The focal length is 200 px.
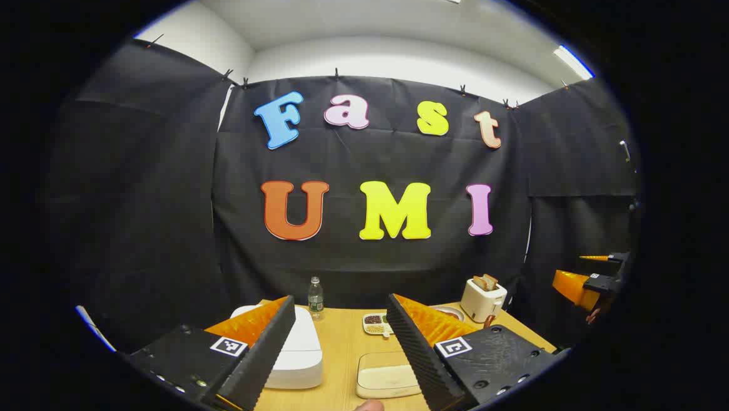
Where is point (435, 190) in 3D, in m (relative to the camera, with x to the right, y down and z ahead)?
(0.324, -0.080, 0.864)

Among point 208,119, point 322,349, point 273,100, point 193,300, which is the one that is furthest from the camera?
point 273,100

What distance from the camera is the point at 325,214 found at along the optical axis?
81.6 centimetres

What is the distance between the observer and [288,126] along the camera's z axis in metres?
0.817

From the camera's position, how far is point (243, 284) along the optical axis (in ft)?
2.426

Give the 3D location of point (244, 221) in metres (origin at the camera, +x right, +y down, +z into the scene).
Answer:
(-0.522, 0.077, 0.757)

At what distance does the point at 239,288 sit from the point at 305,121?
947 mm

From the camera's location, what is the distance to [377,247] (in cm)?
83.0

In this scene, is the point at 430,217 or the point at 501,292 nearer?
the point at 501,292

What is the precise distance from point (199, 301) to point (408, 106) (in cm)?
140.9

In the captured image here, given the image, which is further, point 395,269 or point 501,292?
point 395,269

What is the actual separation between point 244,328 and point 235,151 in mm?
949

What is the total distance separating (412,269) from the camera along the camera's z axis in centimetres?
83.4

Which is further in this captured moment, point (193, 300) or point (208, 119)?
point (208, 119)

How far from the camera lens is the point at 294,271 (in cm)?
77.7

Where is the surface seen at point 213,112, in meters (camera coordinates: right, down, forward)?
(-0.714, -0.522, 0.653)

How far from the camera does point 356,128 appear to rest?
847mm

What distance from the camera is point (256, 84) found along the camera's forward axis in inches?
31.33

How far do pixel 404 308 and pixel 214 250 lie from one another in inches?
35.80

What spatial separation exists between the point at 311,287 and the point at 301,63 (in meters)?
1.290

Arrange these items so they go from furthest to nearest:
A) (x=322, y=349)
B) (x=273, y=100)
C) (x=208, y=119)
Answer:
1. (x=273, y=100)
2. (x=208, y=119)
3. (x=322, y=349)

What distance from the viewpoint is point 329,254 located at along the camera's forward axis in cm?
80.4

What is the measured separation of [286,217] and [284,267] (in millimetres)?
245
